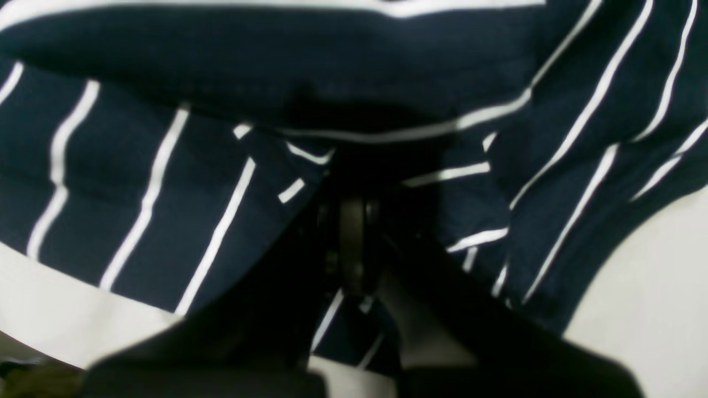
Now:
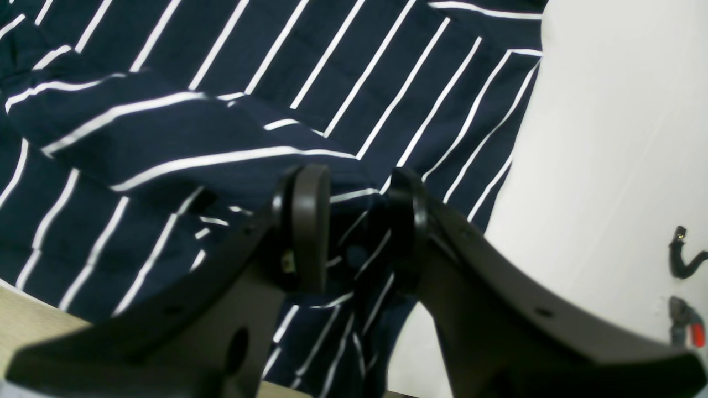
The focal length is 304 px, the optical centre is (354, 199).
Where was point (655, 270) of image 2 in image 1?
out of view
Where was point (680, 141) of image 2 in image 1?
out of view
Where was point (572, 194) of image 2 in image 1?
out of view
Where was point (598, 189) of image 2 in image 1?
out of view
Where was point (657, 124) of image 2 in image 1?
out of view
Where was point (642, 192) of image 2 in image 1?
out of view
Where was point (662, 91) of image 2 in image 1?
out of view
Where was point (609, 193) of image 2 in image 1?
out of view
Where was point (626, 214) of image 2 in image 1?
out of view
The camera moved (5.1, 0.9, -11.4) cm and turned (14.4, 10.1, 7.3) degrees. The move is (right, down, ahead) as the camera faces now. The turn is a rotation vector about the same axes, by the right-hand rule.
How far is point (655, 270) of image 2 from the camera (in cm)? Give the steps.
Same point in image 1: out of view, so can't triangulate
Estimated depth ≈ 32.7 cm
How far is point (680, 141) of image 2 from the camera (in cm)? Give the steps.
Same point in image 1: out of view, so can't triangulate
Estimated depth ≈ 28.5 cm
